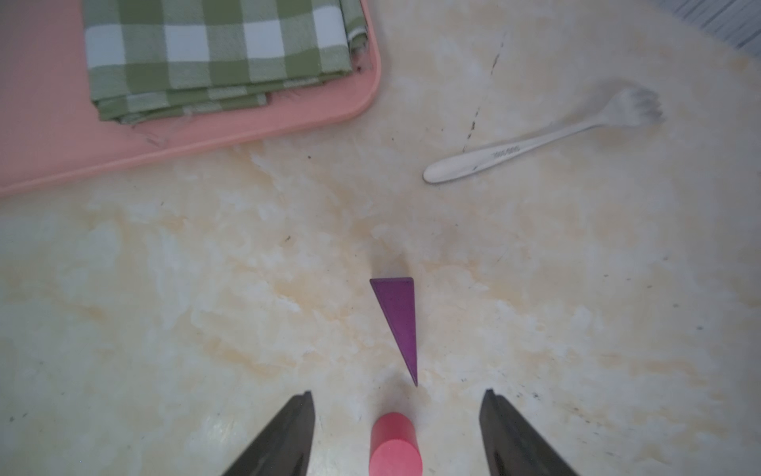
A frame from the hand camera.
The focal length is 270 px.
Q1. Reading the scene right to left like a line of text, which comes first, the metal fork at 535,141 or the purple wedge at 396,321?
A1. The metal fork

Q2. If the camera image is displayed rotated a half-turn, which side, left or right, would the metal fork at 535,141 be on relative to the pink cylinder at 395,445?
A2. Left

